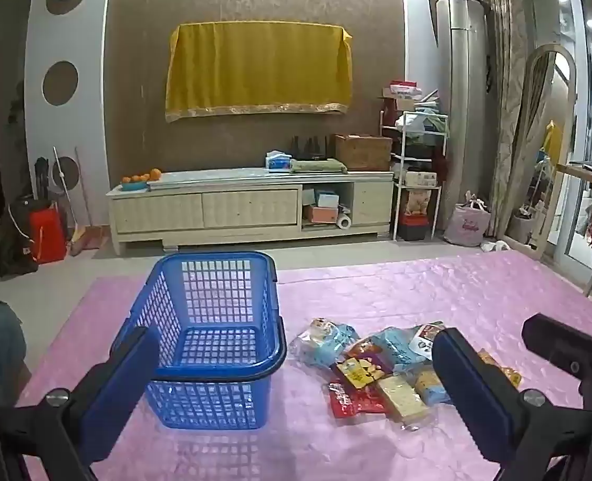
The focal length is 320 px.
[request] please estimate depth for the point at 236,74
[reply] 65.4 inches
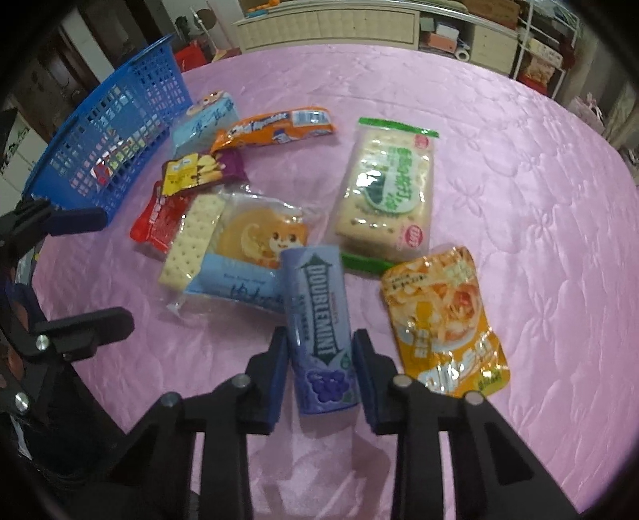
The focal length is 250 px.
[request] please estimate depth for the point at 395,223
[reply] 5.3 inches
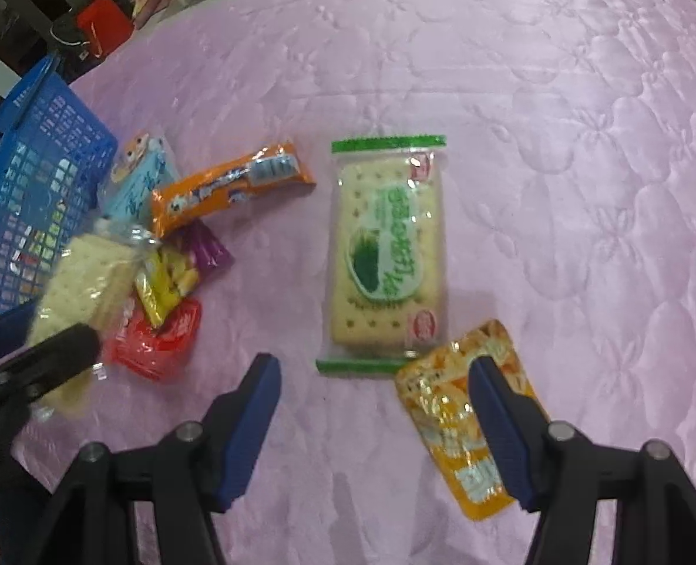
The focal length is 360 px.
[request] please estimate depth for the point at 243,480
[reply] 3.0 inches
